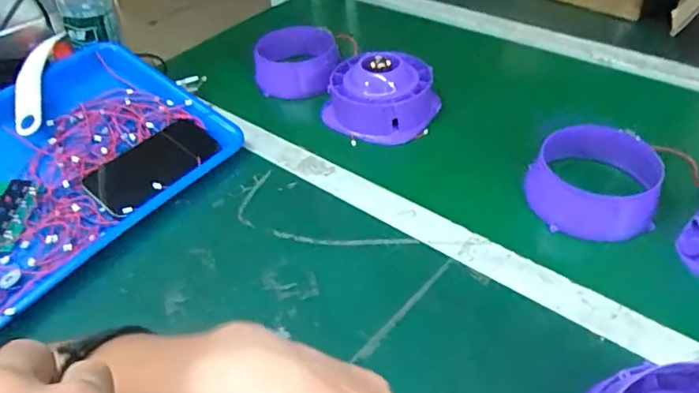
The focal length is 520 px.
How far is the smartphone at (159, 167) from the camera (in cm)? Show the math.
Opposite edges: (96, 200), (206, 130)
True size parallel to the image plane ≈ 14.4 cm
Size in pixels = sqrt((206 - 96)^2 + (200 - 130)^2) = 130 px
Distance from the camera = focal length * true size / size in pixels = 520 * 14.4 / 130 = 57.6 cm
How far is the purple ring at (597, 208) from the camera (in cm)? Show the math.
Opposite edges: (523, 180), (663, 180)
True size parallel to the image plane ≈ 14.4 cm
Size in pixels = 663 - 523 = 140 px
Distance from the camera = focal length * true size / size in pixels = 520 * 14.4 / 140 = 53.5 cm
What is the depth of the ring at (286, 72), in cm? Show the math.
Opposite edges: (253, 59), (340, 59)
True size parallel to the image plane ≈ 12.6 cm
Size in pixels = 340 - 253 = 87 px
Distance from the camera = focal length * true size / size in pixels = 520 * 12.6 / 87 = 75.3 cm
